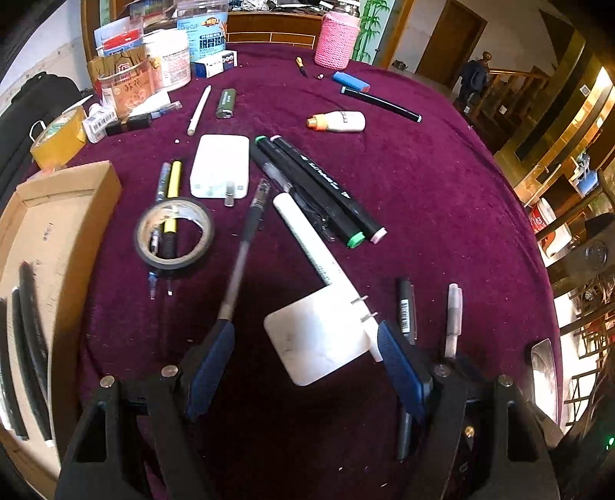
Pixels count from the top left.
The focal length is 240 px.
Prompt: Does the point at 141,372 or the point at 276,214 sit farther from the camera?
Response: point at 276,214

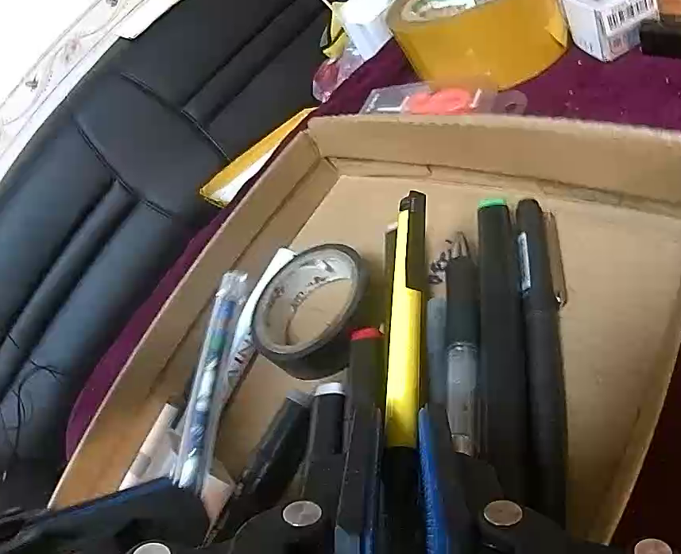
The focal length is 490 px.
Prompt: Does the point at 75,350 or the point at 510,370 sit farther from the camera?
Response: point at 75,350

